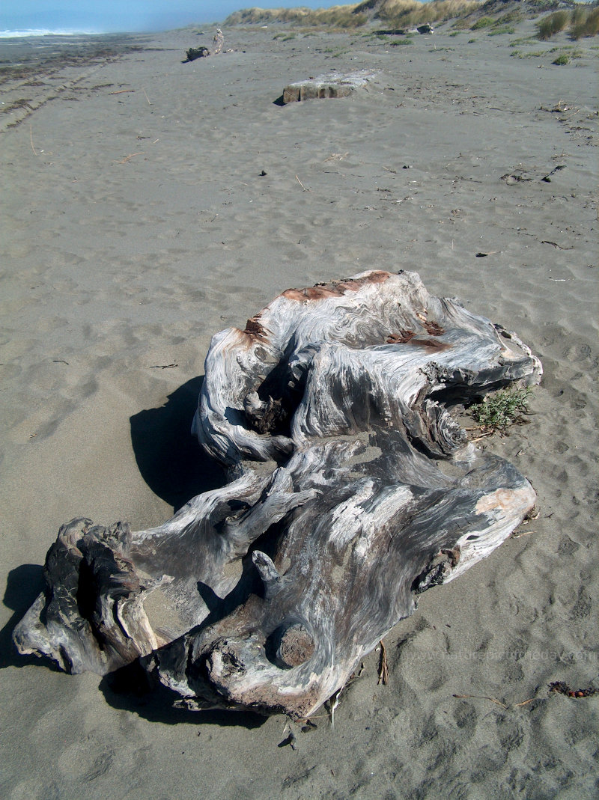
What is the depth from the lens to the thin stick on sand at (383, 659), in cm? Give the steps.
Opposite edges: (382, 640), (380, 684)
Real size across the line of sight ≈ 18.9 cm
Size in pixels = √((382 − 380)² + (684 − 640)²) = 44 px
Focal length ≈ 550 px
Depth = focal length × real size ÷ size in pixels = 550 × 18.9 ÷ 44 = 236.2 cm
